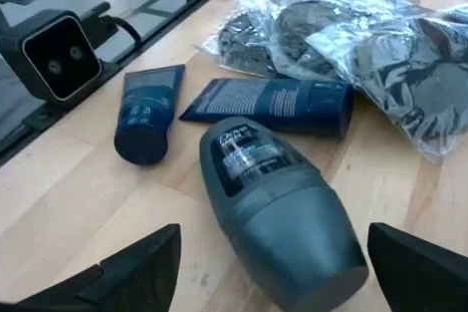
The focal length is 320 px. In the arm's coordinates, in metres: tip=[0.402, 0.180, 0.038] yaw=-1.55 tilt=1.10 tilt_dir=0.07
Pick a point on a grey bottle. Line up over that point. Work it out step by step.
Grey bottle: at (270, 215)
Spot straight below the gripper: (273, 236)
Offset right in the picture ≈ -0.001 m
Offset up in the picture ≈ 0.006 m
Picture right, in the arm's axes = (cos(yaw), sin(yaw)) = (cos(-1.55), sin(-1.55)) = (0.021, -1.000)
Picture up, in the arm's axes = (-sin(yaw), cos(yaw)) = (1.000, 0.021)
Move = offset right × picture right + offset up × picture up = -0.001 × (0.021, -1.000) + 0.006 × (1.000, 0.021) = (0.006, 0.001) m
Target = tip + move = (0.402, 0.180) + (0.006, 0.001) = (0.408, 0.181) m
Length of the move = √(0.006² + 0.001²) = 0.006 m
Lined up to begin with (within 0.02 m)? 0.006 < 0.02, so yes
